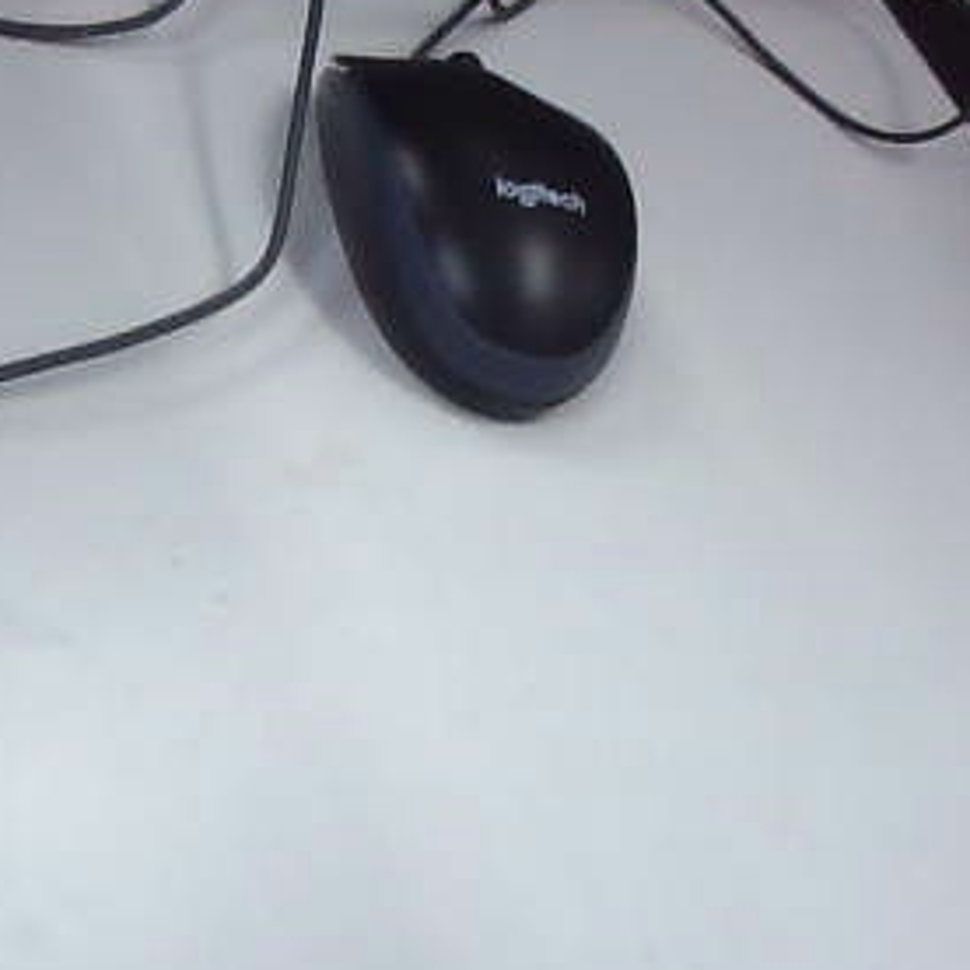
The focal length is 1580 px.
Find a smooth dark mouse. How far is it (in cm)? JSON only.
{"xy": [485, 208], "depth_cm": 31.3}
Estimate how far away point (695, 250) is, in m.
0.385
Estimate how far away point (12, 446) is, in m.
0.270
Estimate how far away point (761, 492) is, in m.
0.330
